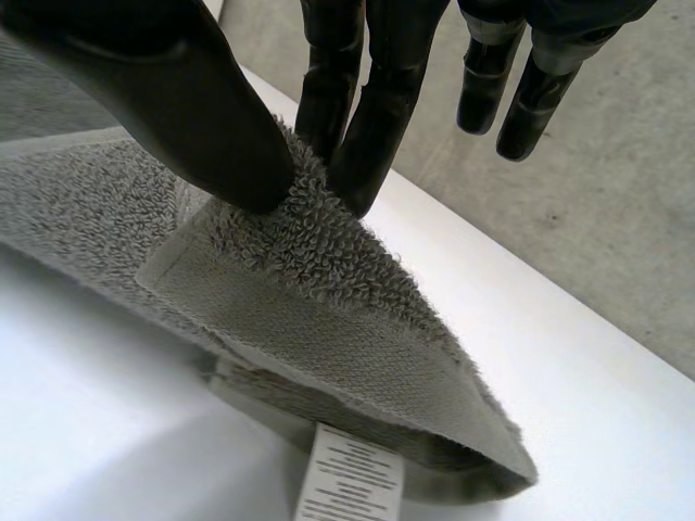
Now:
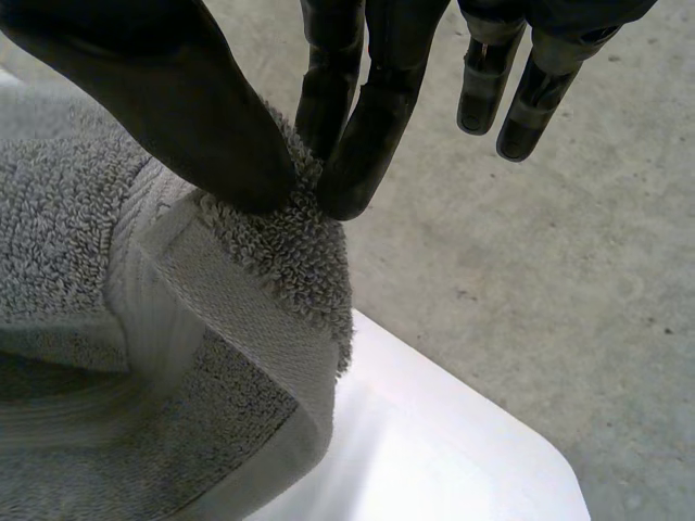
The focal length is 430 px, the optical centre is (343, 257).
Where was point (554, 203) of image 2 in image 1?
out of view
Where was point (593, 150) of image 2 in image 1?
out of view
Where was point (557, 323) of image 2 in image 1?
out of view
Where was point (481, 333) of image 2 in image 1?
out of view
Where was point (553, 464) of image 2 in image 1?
out of view
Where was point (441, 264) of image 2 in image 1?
[688, 255]
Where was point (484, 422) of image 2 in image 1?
out of view
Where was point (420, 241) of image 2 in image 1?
[662, 229]
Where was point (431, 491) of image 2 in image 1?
out of view
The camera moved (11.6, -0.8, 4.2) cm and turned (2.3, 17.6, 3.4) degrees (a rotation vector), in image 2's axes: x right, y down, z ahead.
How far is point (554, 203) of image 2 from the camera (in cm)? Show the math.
Same point in image 1: out of view, so can't triangulate
Depth by eye: about 54.3 cm
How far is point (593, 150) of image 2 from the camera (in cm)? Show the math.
Same point in image 1: out of view, so can't triangulate
Depth by eye: about 52.2 cm
